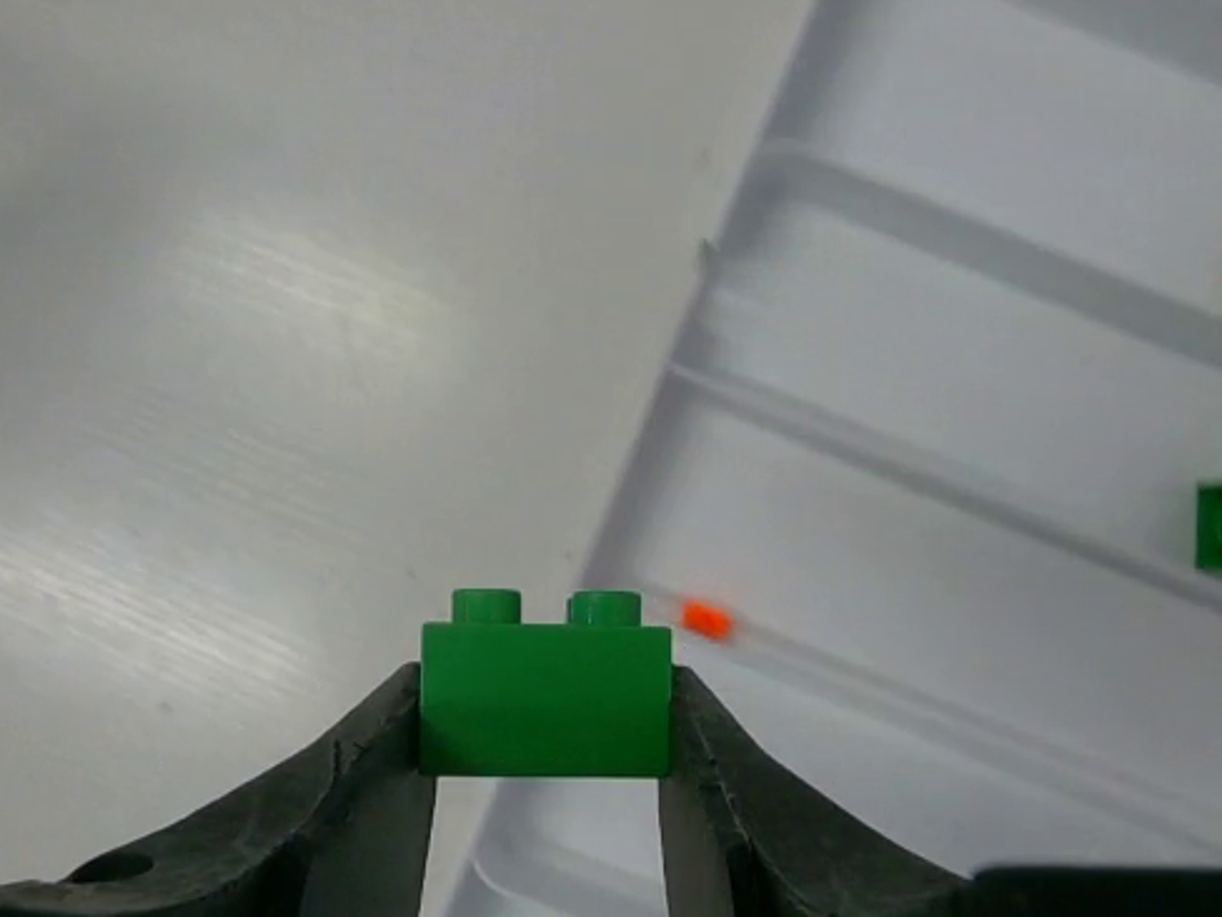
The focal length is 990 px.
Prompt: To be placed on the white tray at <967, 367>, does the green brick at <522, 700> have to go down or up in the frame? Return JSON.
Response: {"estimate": "up"}

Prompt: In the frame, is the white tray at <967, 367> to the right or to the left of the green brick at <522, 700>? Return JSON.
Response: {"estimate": "right"}

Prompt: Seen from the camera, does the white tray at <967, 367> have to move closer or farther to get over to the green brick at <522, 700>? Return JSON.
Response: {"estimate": "closer"}

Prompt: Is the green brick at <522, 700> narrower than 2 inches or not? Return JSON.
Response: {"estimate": true}

